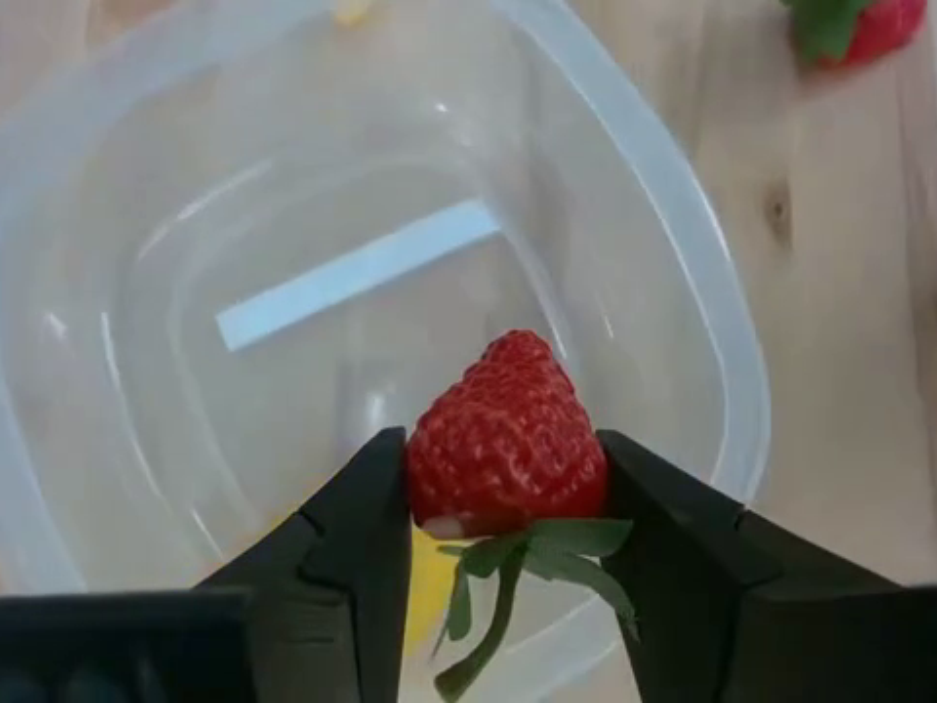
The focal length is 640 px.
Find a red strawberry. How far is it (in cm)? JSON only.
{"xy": [504, 450], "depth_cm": 8.5}
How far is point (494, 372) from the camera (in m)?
0.101
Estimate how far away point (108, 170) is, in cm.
19.2
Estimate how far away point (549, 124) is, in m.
0.190
